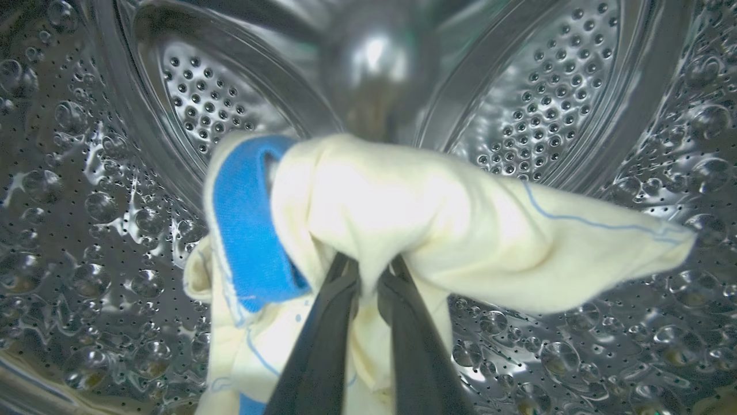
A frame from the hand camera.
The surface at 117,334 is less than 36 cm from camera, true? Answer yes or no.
yes
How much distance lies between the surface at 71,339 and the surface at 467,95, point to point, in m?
The distance is about 0.36 m.
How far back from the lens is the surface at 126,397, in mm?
About 177 mm.
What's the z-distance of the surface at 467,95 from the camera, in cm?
Somewhere near 27 cm.
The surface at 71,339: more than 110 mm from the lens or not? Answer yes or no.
yes
